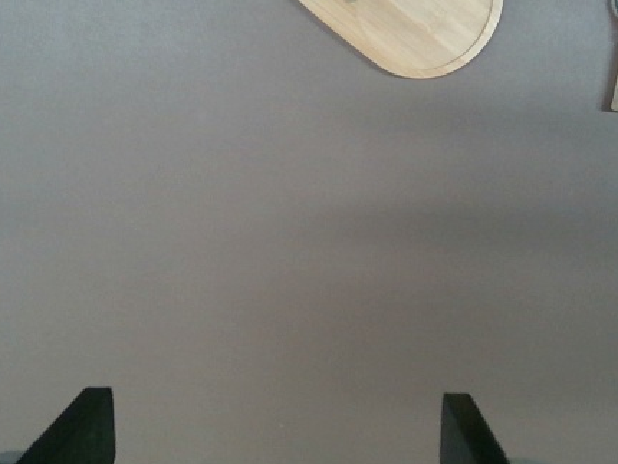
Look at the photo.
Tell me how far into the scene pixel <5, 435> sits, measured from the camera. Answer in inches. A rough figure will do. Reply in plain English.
Maybe 23 inches.

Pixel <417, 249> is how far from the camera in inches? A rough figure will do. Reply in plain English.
Maybe 22 inches.

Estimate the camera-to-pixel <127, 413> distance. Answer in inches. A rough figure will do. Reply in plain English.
It's roughly 23 inches from the lens.

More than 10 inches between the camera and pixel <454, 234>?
yes

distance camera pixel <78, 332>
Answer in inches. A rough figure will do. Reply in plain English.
22 inches from the camera.

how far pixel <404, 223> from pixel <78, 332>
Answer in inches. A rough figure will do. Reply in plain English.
The distance is about 13 inches.

